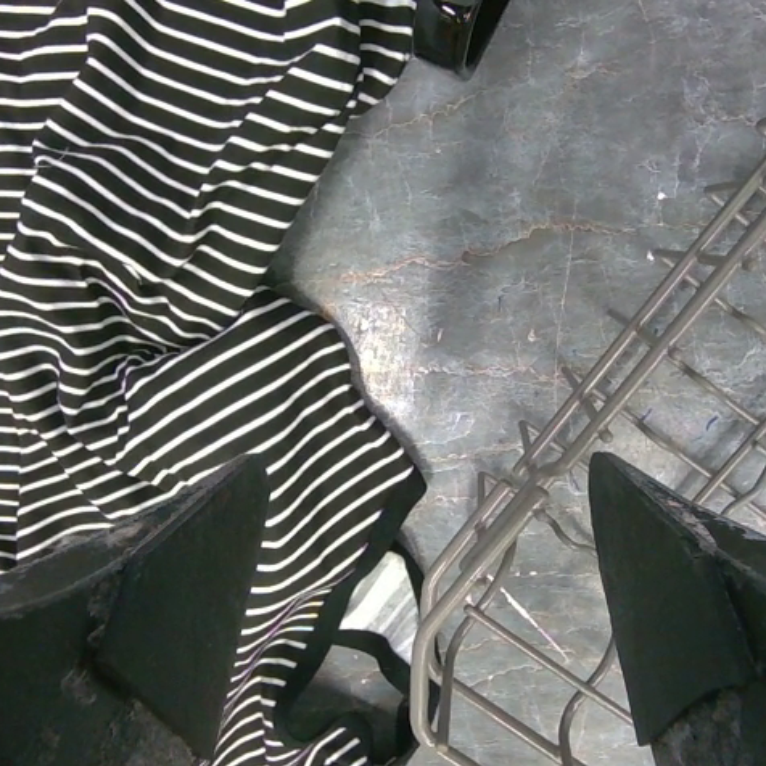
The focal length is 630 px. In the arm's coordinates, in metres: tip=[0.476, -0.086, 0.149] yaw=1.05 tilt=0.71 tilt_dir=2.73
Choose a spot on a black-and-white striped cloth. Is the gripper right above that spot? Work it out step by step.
Black-and-white striped cloth: at (119, 156)
Where the gripper would land: (456, 378)
Offset right in the picture ~ -0.127 m
Offset up in the picture ~ 0.091 m
Picture right, in the arm's axes = (cos(yaw), sin(yaw)) = (cos(1.05), sin(1.05)) = (0.498, 0.867)
Picture up, in the arm's axes = (-sin(yaw), cos(yaw)) = (-0.867, 0.498)
Move = offset right * picture right + offset up * picture up = -0.127 * (0.498, 0.867) + 0.091 * (-0.867, 0.498) = (-0.142, -0.065) m
Goal = tip + move = (0.476, -0.086) + (-0.142, -0.065) = (0.334, -0.151) m
Length of the move = sqrt((-0.142)**2 + (-0.065)**2) = 0.156 m
Lined up (within 0.02 m)? 0.156 >= 0.02, so no
